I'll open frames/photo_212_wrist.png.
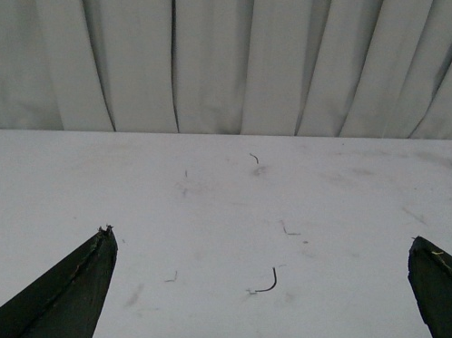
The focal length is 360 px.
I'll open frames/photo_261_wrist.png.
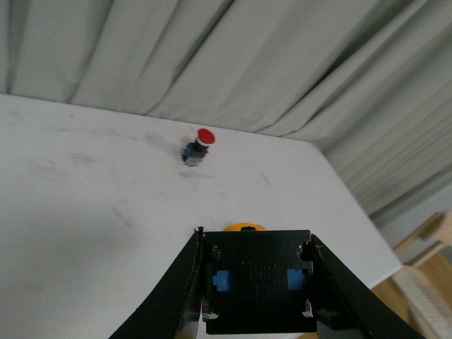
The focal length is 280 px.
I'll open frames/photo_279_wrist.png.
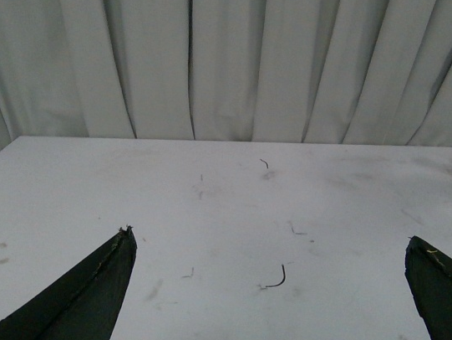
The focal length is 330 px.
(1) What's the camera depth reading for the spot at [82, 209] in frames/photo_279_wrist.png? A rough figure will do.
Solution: Approximately 52 centimetres.
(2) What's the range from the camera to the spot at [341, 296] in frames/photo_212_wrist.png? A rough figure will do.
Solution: Approximately 40 centimetres.
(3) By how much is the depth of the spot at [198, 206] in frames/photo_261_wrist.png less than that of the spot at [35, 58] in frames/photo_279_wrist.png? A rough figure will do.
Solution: 9 centimetres.
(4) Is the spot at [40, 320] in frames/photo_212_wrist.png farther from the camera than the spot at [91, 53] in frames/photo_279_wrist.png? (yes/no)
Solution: No.
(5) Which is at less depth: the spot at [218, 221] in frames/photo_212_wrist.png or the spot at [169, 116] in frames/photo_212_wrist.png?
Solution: The spot at [218, 221] in frames/photo_212_wrist.png.
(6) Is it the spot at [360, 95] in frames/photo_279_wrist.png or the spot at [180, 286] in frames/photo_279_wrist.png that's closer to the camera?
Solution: The spot at [180, 286] in frames/photo_279_wrist.png.
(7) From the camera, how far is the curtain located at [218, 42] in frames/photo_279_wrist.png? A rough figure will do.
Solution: Approximately 57 centimetres.
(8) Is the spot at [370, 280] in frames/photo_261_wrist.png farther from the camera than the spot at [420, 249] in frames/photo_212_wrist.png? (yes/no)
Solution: Yes.
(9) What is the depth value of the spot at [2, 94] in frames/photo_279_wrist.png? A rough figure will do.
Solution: Approximately 64 centimetres.
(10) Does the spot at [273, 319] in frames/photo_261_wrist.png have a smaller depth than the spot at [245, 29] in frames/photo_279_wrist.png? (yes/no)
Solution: Yes.
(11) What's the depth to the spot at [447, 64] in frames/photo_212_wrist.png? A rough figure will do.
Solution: Approximately 61 centimetres.
